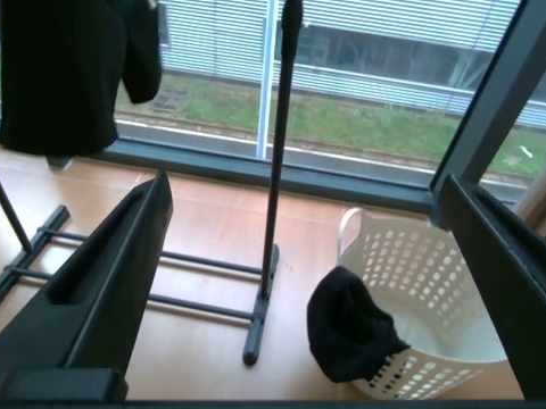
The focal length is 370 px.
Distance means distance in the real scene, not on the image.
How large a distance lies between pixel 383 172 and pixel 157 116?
0.922m

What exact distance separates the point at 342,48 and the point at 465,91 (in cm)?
46.9

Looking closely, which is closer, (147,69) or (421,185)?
(147,69)

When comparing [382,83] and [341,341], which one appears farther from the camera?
[382,83]

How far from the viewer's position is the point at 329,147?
1464 mm

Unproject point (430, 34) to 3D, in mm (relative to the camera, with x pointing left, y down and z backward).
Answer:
(-517, -558, -1201)

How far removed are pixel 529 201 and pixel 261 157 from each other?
0.954m

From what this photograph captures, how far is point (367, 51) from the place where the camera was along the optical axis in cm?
124.9

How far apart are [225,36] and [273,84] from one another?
8.88 inches

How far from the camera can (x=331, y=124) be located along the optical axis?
141.0cm

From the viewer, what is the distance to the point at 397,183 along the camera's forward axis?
1501 millimetres

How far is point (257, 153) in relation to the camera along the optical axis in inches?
58.60

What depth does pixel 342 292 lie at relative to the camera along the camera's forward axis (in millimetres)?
771

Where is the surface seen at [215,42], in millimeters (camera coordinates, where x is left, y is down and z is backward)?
(194, -551, -1260)

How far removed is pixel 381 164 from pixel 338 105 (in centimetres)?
31.0

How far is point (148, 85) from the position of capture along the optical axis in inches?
32.52

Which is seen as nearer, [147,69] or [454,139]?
[147,69]

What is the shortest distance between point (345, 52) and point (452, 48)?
354 mm

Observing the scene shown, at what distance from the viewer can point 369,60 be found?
1.266 m

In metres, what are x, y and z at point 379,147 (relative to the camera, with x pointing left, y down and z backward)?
(-0.419, -0.226, -1.453)

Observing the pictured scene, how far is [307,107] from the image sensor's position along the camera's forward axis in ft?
4.513
